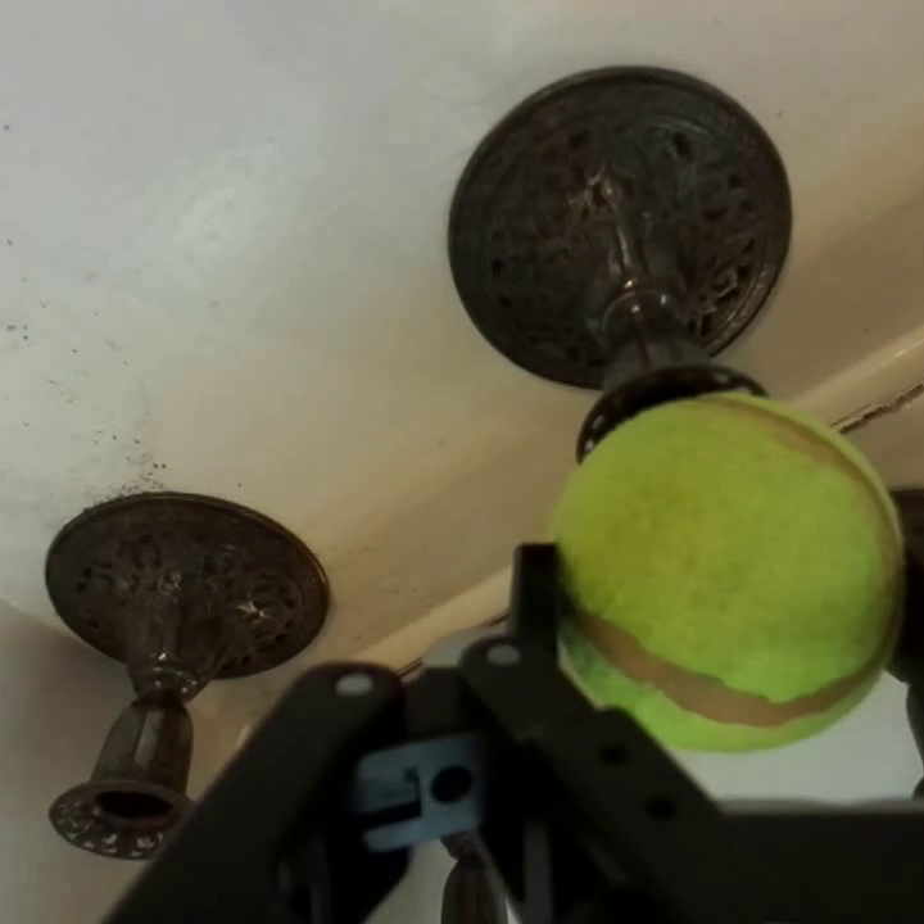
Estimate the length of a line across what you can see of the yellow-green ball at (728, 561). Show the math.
Actual size: about 6.0 cm
Edges: (714, 394), (746, 751)
Size in pixels = sqrt((746 - 714)^2 + (751 - 394)^2) = 358 px
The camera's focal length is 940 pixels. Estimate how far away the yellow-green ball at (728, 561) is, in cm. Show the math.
Distance from the camera = focal length * actual size / size in pixels = 940 * 6.0 / 358 = 15.8 cm
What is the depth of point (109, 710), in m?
0.344
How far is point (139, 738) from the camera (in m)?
0.283
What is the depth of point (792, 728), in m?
0.149
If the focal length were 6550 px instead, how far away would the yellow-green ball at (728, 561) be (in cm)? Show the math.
Distance from the camera = focal length * actual size / size in pixels = 6550 * 6.0 / 358 = 109.8 cm
